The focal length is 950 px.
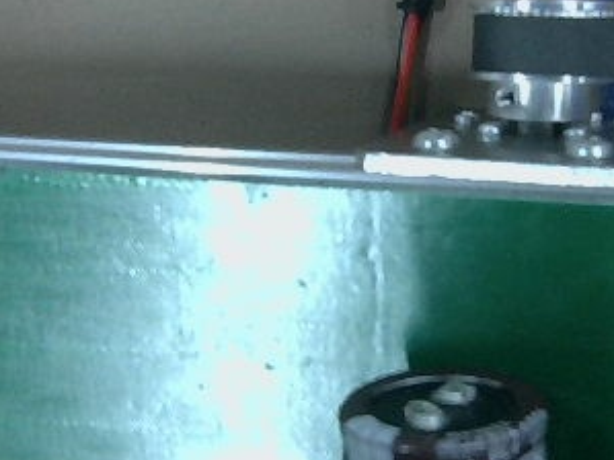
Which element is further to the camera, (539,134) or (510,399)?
(539,134)

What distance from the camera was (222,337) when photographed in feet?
0.544

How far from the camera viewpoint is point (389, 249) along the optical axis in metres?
0.151

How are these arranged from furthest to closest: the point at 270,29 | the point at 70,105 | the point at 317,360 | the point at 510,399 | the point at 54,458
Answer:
1. the point at 70,105
2. the point at 270,29
3. the point at 54,458
4. the point at 317,360
5. the point at 510,399

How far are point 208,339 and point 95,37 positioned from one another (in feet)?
0.345

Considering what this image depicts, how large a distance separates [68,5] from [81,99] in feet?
0.077

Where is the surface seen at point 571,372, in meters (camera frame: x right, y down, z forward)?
(0.041, 0.022, 0.145)

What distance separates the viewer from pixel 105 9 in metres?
0.238

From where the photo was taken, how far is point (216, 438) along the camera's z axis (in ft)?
0.559

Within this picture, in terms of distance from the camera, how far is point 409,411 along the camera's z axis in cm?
13.4

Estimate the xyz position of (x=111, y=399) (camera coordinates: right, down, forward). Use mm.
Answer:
(-35, 31, 177)

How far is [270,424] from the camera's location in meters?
0.166

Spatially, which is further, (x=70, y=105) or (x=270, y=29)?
(x=70, y=105)

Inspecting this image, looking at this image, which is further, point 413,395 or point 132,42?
point 132,42

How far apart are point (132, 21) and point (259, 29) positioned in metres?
0.033

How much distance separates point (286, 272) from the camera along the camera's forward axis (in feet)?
0.521

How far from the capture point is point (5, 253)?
0.178m

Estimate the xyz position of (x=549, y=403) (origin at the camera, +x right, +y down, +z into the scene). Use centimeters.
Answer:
(3.8, 2.7, 14.7)

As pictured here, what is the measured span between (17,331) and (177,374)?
3.3 centimetres

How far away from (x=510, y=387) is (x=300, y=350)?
0.037 m

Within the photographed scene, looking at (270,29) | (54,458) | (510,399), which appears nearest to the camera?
(510,399)

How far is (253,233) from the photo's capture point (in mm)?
159
